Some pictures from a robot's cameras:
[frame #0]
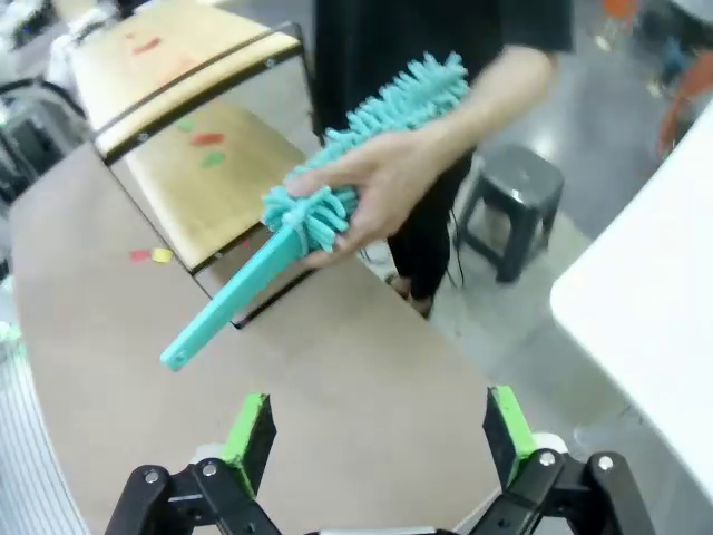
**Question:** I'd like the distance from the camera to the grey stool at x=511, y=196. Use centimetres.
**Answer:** 118.0 centimeters

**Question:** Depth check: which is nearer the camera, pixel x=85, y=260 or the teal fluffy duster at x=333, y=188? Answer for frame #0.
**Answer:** The teal fluffy duster at x=333, y=188

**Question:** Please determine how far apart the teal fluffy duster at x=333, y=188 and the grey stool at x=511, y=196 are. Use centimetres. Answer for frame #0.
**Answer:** 102.2 centimeters

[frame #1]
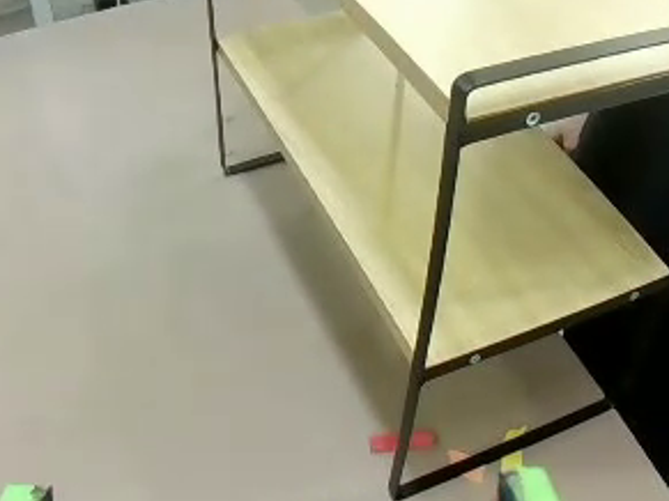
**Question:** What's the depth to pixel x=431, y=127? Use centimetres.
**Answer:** 63.0 centimeters

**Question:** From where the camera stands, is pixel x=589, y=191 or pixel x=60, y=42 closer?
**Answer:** Pixel x=589, y=191

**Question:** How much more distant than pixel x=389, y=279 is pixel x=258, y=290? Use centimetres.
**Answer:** 20.4 centimeters

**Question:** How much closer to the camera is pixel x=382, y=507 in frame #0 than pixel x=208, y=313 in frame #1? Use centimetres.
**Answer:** 27.9 centimeters

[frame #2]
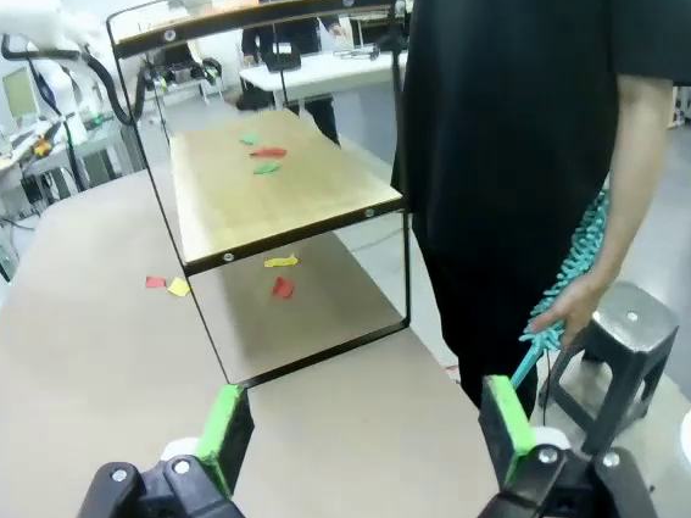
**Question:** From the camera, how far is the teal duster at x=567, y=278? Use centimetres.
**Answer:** 57.3 centimeters

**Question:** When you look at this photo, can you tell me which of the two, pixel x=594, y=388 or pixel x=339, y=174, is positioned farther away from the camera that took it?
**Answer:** Pixel x=594, y=388

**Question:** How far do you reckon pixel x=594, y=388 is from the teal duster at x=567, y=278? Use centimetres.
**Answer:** 82.8 centimeters

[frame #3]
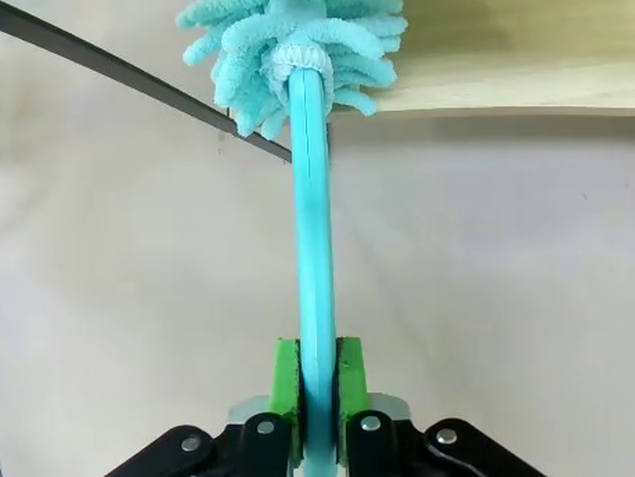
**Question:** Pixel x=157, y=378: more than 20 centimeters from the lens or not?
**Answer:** Yep

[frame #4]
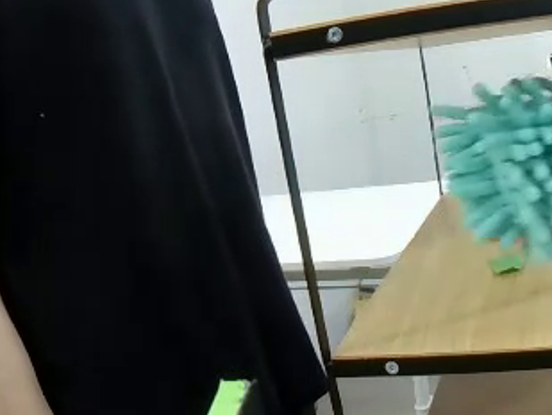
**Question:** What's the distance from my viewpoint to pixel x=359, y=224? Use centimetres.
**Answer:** 130.5 centimeters

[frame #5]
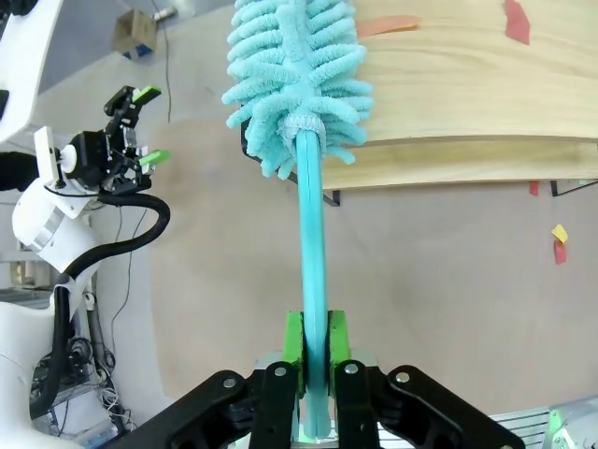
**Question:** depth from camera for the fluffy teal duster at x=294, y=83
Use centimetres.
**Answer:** 13.9 centimeters

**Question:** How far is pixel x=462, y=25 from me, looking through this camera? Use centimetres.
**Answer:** 19.1 centimeters

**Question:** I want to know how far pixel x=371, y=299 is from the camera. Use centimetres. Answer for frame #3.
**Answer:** 37.3 centimeters

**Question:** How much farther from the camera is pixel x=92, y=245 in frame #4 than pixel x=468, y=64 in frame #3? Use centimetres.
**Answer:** 25.3 centimeters

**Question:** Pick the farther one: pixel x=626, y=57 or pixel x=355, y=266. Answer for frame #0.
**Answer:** Pixel x=626, y=57

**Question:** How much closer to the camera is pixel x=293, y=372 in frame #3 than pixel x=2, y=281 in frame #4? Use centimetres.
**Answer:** 30.3 centimeters

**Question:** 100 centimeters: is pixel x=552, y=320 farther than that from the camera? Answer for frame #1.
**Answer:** Nope

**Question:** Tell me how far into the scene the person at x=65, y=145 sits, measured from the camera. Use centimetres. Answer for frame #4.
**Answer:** 43.7 centimeters

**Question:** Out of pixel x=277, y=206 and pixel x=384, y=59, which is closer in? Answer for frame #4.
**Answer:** Pixel x=277, y=206

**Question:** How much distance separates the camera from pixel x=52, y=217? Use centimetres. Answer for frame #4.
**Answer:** 43.6 centimeters

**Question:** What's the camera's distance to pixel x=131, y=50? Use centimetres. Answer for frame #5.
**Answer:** 166.3 centimeters

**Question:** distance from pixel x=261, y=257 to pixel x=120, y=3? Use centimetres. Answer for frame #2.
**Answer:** 424.7 centimeters

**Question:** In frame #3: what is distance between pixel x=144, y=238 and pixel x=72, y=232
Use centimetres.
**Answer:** 9.3 centimeters

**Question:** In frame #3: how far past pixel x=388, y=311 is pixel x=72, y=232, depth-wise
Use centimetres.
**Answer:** 9.2 centimeters

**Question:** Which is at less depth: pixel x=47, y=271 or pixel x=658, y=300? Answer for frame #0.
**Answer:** Pixel x=658, y=300

